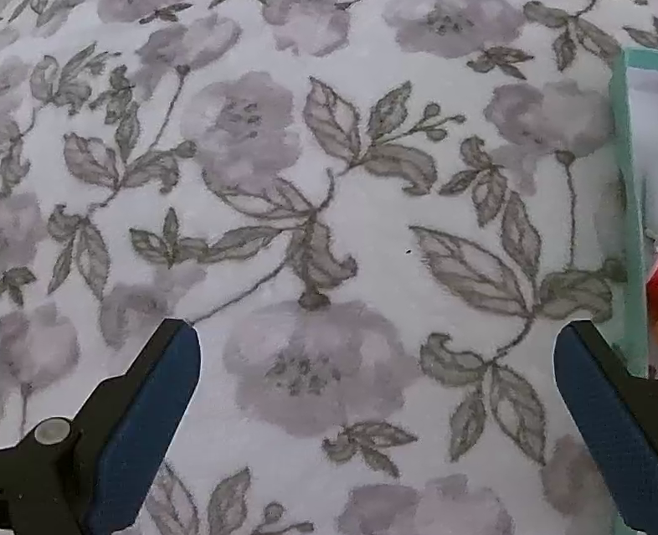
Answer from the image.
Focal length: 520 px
Given the spot at (x=241, y=55) and the spot at (x=537, y=336), return the one farther from the camera.
Answer: In this photo, of the spot at (x=241, y=55) and the spot at (x=537, y=336), the more distant one is the spot at (x=241, y=55).
Quick one: depth of the spot at (x=123, y=148) in inches? A rough figure will do.
Answer: The distance from the camera to the spot at (x=123, y=148) comes out to 10 in.
Guess how far the spot at (x=550, y=75) is from the lens. Use inches. A rough figure will do.
Answer: In this image, the depth of the spot at (x=550, y=75) is roughly 9 in.
